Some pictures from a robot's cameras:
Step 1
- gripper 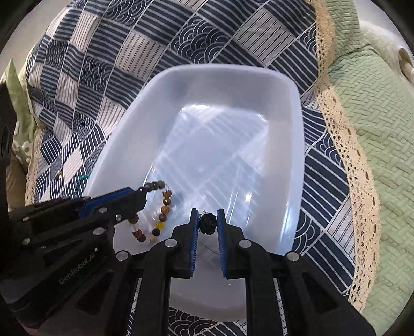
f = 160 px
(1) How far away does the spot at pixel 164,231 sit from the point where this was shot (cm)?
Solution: 18.2 cm.
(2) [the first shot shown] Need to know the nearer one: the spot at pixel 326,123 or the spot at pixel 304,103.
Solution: The spot at pixel 326,123.
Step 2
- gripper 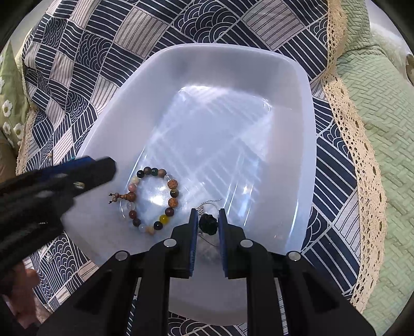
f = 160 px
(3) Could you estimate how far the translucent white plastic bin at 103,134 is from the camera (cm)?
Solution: 14.6 cm.
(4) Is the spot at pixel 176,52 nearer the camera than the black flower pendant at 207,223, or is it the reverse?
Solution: The black flower pendant at 207,223.
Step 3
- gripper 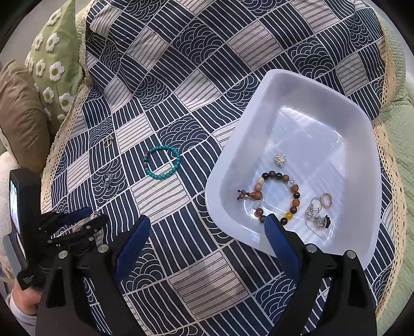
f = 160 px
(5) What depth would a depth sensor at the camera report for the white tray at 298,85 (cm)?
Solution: 21.9 cm.
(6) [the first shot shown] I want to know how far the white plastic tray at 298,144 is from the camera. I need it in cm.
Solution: 12.6 cm.
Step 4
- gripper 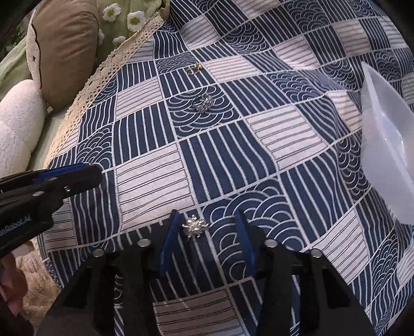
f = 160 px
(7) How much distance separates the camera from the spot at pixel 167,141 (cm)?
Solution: 16.0 cm.
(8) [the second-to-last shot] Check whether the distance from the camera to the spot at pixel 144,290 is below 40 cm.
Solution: Yes.
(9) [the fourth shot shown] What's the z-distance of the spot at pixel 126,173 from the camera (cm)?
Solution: 15.0 cm.
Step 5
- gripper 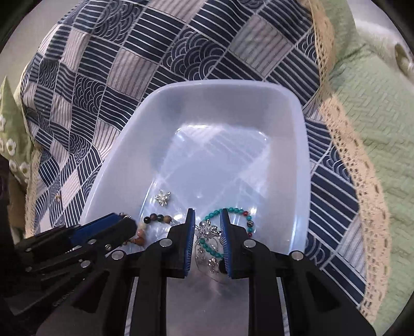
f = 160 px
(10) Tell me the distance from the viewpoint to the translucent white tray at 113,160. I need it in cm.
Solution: 16.6 cm.
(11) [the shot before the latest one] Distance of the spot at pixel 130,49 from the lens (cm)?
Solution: 20.8 cm.
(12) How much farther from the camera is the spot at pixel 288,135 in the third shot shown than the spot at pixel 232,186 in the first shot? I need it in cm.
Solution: 4.2 cm.
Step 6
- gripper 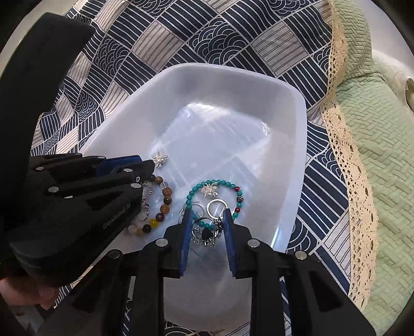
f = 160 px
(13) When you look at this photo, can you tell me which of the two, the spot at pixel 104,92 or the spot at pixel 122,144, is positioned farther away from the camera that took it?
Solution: The spot at pixel 104,92.
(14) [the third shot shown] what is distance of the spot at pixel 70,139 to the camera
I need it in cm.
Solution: 27.9 cm.
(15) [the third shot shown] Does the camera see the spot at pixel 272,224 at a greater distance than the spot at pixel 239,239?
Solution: No.
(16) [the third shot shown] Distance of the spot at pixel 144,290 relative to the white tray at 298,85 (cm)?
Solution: 40.0 cm.
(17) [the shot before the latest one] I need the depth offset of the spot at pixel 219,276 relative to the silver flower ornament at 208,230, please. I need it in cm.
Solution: -2.7 cm.
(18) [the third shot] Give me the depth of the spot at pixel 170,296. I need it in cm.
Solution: 14.9 cm.
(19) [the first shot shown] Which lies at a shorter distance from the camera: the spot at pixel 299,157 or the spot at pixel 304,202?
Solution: The spot at pixel 299,157.
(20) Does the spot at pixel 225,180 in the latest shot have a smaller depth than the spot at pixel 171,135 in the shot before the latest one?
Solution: Yes.
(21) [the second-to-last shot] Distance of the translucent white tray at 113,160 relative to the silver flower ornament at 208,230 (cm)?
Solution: 13.6 cm.
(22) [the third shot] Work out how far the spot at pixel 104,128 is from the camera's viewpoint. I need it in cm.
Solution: 30.3 cm.
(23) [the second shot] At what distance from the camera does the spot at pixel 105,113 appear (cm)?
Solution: 14.4 cm.
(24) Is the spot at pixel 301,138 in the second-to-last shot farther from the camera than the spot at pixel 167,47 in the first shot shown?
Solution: No.
